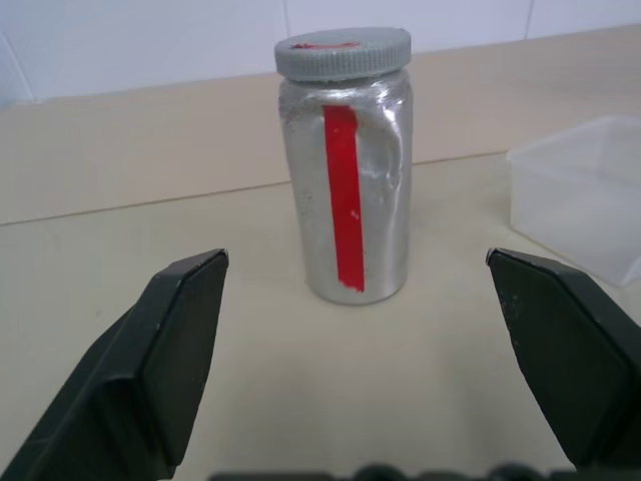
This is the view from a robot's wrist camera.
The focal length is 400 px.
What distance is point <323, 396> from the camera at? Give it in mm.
Roughly 139 millimetres from the viewpoint.

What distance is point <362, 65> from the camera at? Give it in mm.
Roughly 126 millimetres from the viewpoint.

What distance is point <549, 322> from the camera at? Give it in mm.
Roughly 77 millimetres from the viewpoint.

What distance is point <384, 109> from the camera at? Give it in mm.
Roughly 135 millimetres from the viewpoint.

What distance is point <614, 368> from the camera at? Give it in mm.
Roughly 61 millimetres from the viewpoint.

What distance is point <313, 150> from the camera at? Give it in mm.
Roughly 147 millimetres from the viewpoint.

